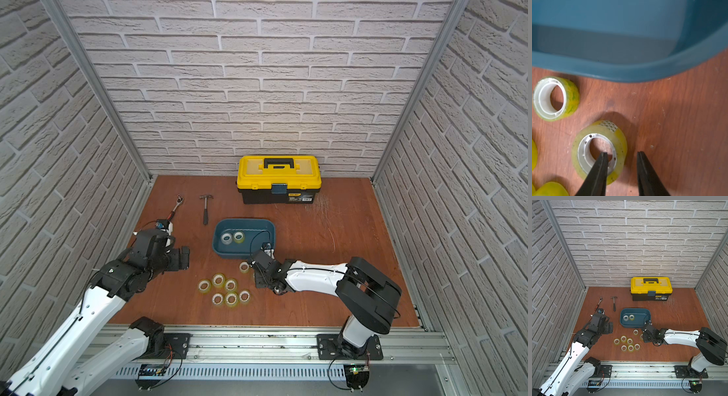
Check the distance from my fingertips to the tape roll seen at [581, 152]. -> 39 mm
